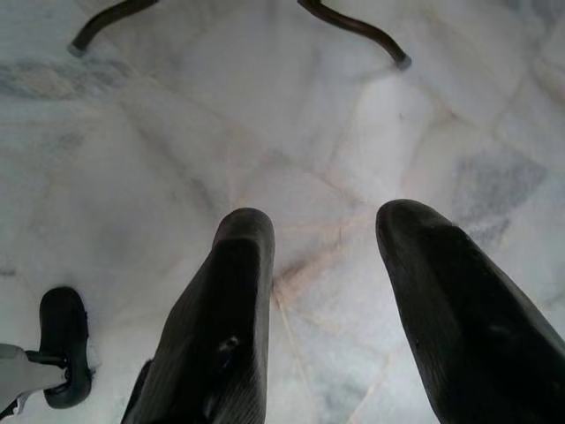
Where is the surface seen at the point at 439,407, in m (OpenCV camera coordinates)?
(0.030, 0.039, 0.069)

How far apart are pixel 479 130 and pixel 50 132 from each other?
0.82 m

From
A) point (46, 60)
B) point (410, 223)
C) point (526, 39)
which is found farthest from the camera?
point (526, 39)

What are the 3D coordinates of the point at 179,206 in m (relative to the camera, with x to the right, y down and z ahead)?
(-0.189, -0.003, 0.655)

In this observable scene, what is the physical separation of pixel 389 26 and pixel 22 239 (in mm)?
806

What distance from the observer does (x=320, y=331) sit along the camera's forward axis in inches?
25.48

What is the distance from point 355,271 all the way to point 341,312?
78 millimetres

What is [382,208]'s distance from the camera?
10.2cm

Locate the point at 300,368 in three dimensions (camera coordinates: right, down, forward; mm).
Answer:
(32, 289, 640)

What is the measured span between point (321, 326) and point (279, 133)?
1.200 ft

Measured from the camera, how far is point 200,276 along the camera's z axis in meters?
0.07

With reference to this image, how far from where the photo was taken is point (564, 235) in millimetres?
695

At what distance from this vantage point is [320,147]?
2.240 ft

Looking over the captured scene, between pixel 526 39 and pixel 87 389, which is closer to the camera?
pixel 87 389

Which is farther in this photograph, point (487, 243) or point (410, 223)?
point (487, 243)

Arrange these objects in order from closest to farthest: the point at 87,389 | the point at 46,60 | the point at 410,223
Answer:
the point at 410,223 → the point at 87,389 → the point at 46,60

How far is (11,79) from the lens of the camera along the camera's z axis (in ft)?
2.18

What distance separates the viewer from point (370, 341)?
64.9 centimetres

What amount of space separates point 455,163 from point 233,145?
434 millimetres

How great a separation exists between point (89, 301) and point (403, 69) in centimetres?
73.5

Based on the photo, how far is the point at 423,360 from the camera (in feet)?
0.24

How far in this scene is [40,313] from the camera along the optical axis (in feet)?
1.98

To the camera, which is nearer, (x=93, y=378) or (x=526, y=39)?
(x=93, y=378)
